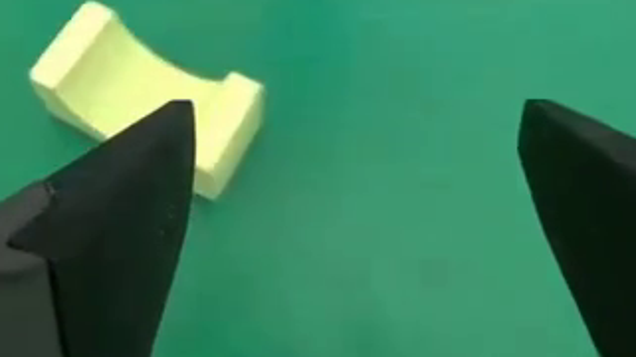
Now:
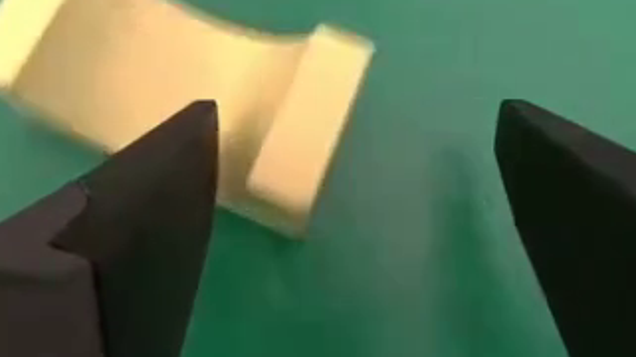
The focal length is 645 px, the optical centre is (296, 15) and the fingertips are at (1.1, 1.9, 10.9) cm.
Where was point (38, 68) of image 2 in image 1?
[70, 82]
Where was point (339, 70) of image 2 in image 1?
[237, 101]
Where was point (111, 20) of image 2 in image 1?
[114, 61]
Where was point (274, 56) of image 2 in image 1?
[208, 90]
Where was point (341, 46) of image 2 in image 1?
[241, 87]
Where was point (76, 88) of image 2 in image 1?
[89, 96]
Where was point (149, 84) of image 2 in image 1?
[135, 99]
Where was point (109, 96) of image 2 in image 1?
[107, 103]
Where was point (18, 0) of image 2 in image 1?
[63, 42]
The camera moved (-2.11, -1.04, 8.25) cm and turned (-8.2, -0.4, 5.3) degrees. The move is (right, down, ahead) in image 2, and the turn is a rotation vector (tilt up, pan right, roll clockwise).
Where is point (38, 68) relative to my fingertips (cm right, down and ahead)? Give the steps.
In image 1: (70, 82)
Lens distortion: small
With the camera's turn undone = (70, 82) rotated by (8.2, 0.4, -5.3) degrees = (79, 10)
Parallax in y = 10 - 68 = -58 px
Pixels from centre = 10 - 15 = -5 px
Depth = (focal length * move down - pixels from centre * move ahead) / parallax = (645 * (-1.04) - (-5) * 8.25) / (-58) = (-670.8 - (-41.25)) / (-58) = -629.55 / (-58) = 10.9 cm
Right of the camera = (x - centre x) * depth / focal length = (38 - 296) * 10.9 / 645 = -4.4 cm
Down from the camera = (y - centre y) * depth / focal length = (68 - 15) * 10.9 / 645 = 0.9 cm
Offset = (right, down, depth) - fingertips = (-4.4, 0.9, 10.9) - (1.1, 1.9, 10.9) = (-5.5, -1.0, 0.0) cm
If I closed now, would that point be between the fingertips? no
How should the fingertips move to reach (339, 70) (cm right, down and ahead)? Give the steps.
In image 1: (237, 101)
Lens distortion: small
With the camera's turn undone = (237, 101) rotated by (8.2, 0.4, -5.3) degrees = (246, 13)
Parallax in x = 246 - 339 = -93 px
Pixels from centre = 246 - 296 = -50 px
Depth = (focal length * move right - pixels from centre * move ahead) / parallax = (645 * (-2.11) - (-50) * 8.25) / (-93) = (-1360.95 - (-412.5)) / (-93) = -948.45 / (-93) = 10.2 cm
Right of the camera = (x - centre x) * depth / focal length = (339 - 296) * 10.2 / 645 = 0.7 cm
Down from the camera = (y - centre y) * depth / focal length = (70 - 15) * 10.2 / 645 = 0.9 cm
Offset = (right, down, depth) - fingertips = (0.7, 0.9, 10.2) - (1.1, 1.9, 10.9) = (-0.4, -1.0, -0.7) cm
If I closed now, would that point be between the fingertips? maybe
